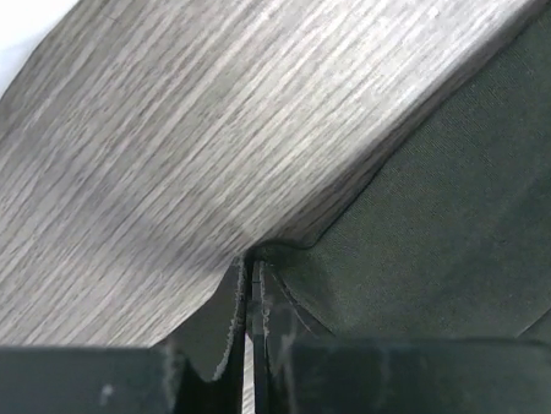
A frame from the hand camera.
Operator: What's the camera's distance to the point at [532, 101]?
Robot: Looks like 0.14 meters.
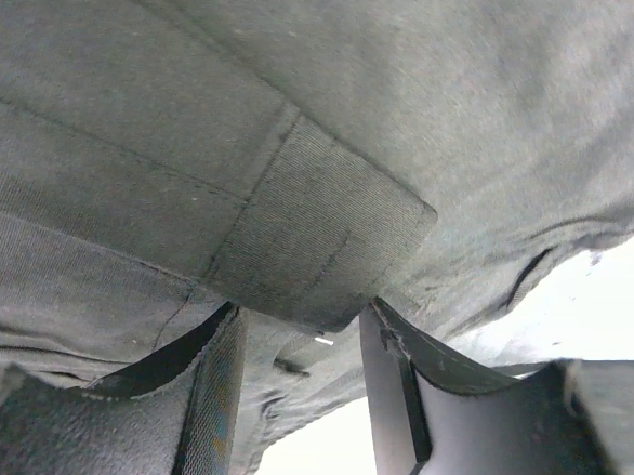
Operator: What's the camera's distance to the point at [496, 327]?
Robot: Looks like 0.22 meters.
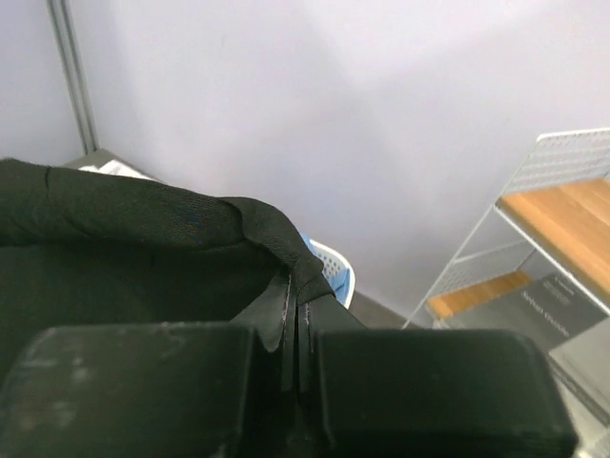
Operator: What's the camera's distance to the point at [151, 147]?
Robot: Looks like 0.87 meters.
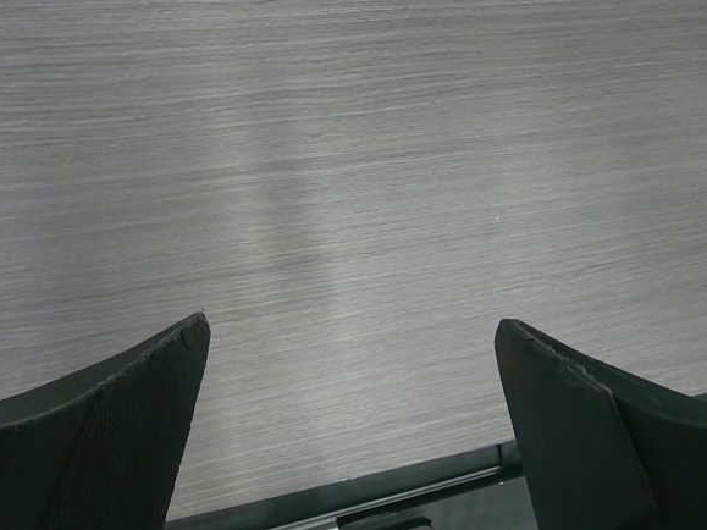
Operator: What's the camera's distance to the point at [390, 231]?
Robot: Looks like 0.34 meters.
